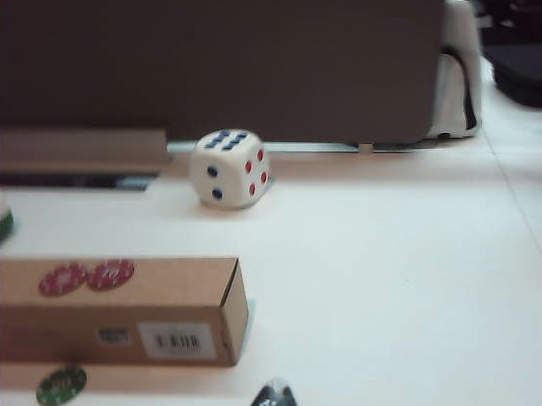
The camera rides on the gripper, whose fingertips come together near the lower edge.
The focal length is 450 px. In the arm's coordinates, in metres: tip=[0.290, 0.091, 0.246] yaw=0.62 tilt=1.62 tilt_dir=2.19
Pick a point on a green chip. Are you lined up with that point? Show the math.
Green chip: at (61, 384)
Spot straight below the gripper: below the image
Offset right in the image ~ -0.226 m
Offset up in the image ~ 0.191 m
Image right, in the arm's axes = (cos(yaw), sin(yaw)) = (cos(0.62), sin(0.62)) = (0.814, 0.581)
Image up, in the arm's axes = (-sin(yaw), cos(yaw)) = (-0.581, 0.814)
Move = offset right * image right + offset up * image up = -0.226 * (0.814, 0.581) + 0.191 * (-0.581, 0.814) = (-0.295, 0.024) m
New position = tip + move = (0.290, 0.091) + (-0.295, 0.024) = (-0.005, 0.115) m
Distance to move = sqrt((-0.295)**2 + 0.024**2) = 0.296 m
Lined up (within 0.02 m)? 0.296 >= 0.02, so no
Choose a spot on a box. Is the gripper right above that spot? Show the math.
Box: at (116, 318)
Spot straight below the gripper: below the image
Offset right in the image ~ -0.171 m
Offset up in the image ~ 0.209 m
Image right, in the arm's axes = (cos(yaw), sin(yaw)) = (cos(0.62), sin(0.62)) = (0.814, 0.581)
Image up, in the arm's axes = (-sin(yaw), cos(yaw)) = (-0.581, 0.814)
Move = offset right * image right + offset up * image up = -0.171 * (0.814, 0.581) + 0.209 * (-0.581, 0.814) = (-0.261, 0.071) m
New position = tip + move = (0.290, 0.091) + (-0.261, 0.071) = (0.029, 0.162) m
Distance to move = sqrt((-0.261)**2 + 0.071**2) = 0.270 m
Lined up (within 0.02 m)? 0.270 >= 0.02, so no
